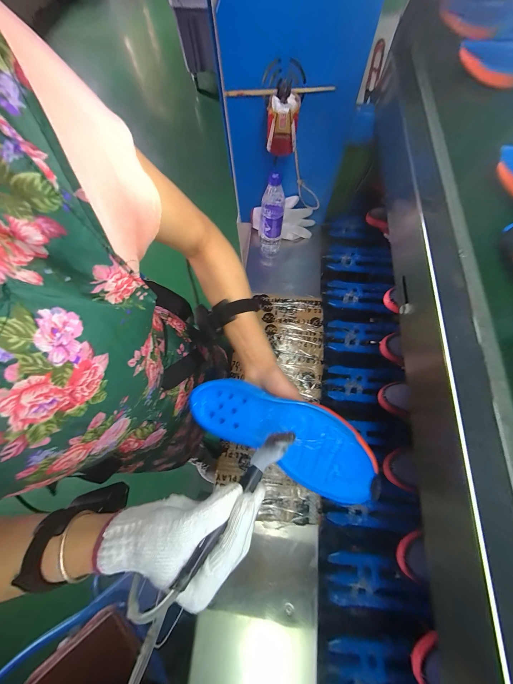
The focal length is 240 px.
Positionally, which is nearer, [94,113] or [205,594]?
[94,113]

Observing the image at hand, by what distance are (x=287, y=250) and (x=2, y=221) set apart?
0.751 m

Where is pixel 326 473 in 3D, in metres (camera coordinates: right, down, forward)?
(0.085, 0.160, 0.290)

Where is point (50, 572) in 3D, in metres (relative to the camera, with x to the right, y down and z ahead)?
(-0.203, 0.227, 0.235)

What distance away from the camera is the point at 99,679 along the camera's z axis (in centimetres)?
67.5

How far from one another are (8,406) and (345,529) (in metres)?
0.880

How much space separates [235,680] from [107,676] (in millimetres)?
389

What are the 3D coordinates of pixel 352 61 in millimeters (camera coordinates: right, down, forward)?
(212, -620, 527)

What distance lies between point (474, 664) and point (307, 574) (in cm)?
26.4

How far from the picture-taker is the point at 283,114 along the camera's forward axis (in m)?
0.479

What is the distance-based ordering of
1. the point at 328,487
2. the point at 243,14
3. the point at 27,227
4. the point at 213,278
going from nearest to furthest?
1. the point at 27,227
2. the point at 328,487
3. the point at 213,278
4. the point at 243,14

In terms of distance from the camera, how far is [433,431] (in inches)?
20.70

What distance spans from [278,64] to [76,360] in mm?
648

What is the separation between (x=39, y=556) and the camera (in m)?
0.240

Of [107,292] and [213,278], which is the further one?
[213,278]

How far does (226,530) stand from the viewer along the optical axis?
21.9cm

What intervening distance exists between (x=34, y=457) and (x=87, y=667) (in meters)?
1.105

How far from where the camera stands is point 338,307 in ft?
2.397

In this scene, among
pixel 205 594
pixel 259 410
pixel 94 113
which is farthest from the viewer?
pixel 259 410

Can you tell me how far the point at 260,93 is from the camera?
50.0 cm

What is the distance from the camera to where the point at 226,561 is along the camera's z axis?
21.0 cm

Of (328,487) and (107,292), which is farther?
(328,487)

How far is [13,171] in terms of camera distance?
11.7 cm
